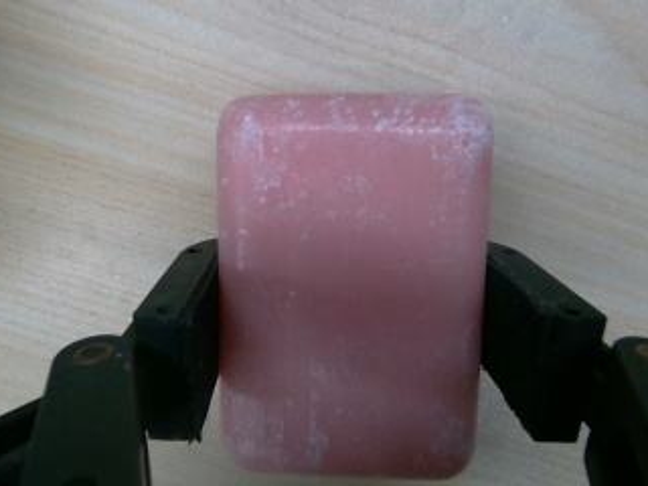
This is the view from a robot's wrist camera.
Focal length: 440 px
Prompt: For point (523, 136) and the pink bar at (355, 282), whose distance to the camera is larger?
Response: point (523, 136)

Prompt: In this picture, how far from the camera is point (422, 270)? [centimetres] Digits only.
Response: 7.5

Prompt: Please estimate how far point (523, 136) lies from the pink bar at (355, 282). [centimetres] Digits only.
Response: 6.3

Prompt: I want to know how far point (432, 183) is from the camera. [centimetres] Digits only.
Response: 7.3

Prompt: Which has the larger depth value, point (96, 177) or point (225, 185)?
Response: point (96, 177)

